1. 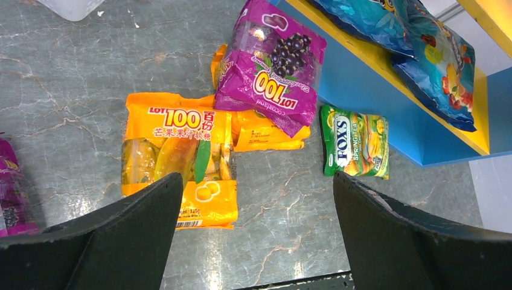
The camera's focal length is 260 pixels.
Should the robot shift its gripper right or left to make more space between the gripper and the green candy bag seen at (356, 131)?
left

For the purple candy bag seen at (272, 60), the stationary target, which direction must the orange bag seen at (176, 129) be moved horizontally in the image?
right

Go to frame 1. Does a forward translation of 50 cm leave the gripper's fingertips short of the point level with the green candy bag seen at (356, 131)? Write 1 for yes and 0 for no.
0

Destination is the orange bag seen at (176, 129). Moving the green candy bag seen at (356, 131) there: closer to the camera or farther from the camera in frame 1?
closer

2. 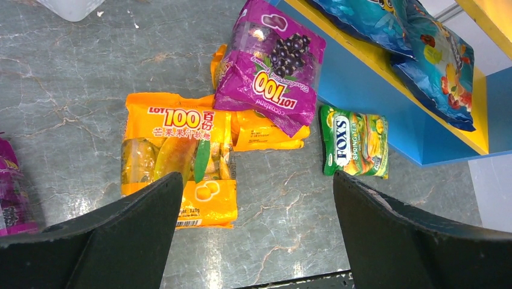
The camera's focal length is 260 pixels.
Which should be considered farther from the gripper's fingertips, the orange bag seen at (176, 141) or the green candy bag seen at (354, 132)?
green candy bag

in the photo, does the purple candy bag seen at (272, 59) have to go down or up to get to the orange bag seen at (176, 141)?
down

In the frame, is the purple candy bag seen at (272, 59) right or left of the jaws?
right

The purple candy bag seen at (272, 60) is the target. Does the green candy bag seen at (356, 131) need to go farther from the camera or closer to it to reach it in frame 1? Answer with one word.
closer

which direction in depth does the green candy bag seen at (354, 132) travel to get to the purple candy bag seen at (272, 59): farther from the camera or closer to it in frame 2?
closer

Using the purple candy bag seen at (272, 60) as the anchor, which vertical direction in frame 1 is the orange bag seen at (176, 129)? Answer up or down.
down

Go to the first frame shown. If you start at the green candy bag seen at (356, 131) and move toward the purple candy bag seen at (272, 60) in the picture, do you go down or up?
up

